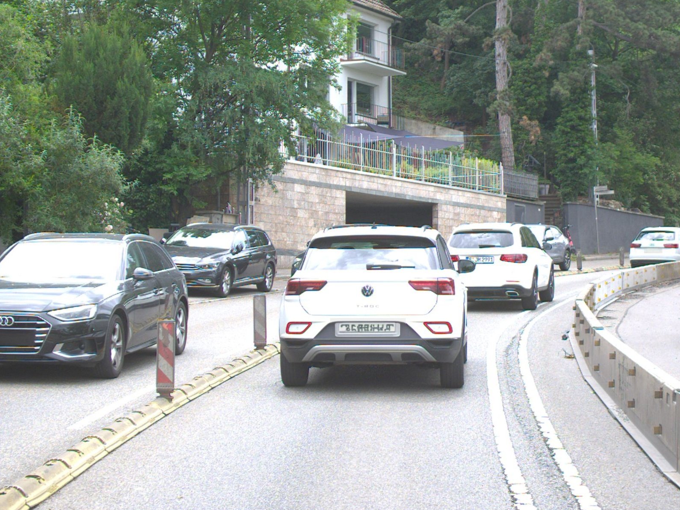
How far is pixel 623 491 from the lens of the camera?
8.72 m

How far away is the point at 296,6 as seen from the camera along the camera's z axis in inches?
1519

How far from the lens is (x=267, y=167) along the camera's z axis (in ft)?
133

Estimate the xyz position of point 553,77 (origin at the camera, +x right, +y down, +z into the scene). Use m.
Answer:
(9.64, -8.00, 66.42)

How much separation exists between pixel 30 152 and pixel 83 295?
11752 millimetres

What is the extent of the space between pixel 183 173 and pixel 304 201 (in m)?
5.83

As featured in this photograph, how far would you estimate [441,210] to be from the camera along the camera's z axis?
191 ft

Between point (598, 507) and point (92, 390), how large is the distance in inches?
274

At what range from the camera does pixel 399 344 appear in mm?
13067

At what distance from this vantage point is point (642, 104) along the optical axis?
7256cm

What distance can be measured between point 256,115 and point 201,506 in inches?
1212

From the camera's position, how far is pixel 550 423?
11.8 m

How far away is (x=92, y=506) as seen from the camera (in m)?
8.26

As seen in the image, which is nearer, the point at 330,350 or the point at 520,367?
the point at 330,350

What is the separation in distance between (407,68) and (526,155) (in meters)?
8.42

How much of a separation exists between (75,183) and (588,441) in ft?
67.2

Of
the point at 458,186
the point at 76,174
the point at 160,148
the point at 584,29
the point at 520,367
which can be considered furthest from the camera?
the point at 584,29

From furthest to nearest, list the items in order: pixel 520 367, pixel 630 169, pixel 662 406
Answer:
pixel 630 169 > pixel 520 367 > pixel 662 406

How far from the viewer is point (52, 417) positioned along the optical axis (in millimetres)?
11876

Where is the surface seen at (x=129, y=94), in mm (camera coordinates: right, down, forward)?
(-4566, -3466, 31957)

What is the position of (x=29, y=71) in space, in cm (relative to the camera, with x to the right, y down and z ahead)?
(-636, -373, 3023)

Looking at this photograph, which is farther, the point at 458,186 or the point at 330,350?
the point at 458,186

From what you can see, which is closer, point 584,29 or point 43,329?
point 43,329
